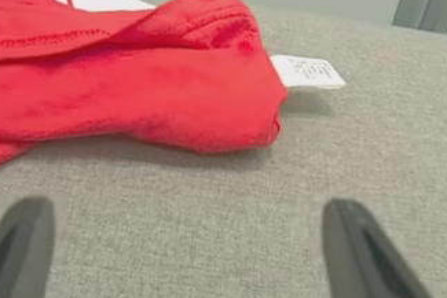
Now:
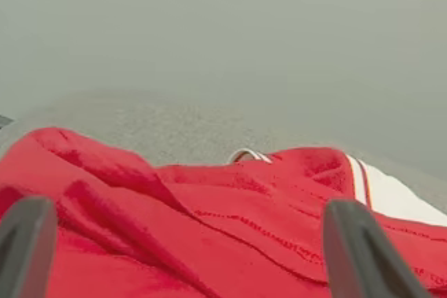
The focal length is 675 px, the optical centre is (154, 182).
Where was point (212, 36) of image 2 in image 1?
out of view
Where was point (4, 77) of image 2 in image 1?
out of view
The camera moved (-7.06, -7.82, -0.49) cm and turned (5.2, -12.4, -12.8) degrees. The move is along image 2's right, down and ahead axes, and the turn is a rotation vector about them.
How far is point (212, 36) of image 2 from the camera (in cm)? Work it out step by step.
In image 1: out of view, so can't triangulate
Depth by eye ~ 81.6 cm
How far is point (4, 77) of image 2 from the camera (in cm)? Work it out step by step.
In image 1: out of view, so can't triangulate
Depth by eye ~ 98.2 cm
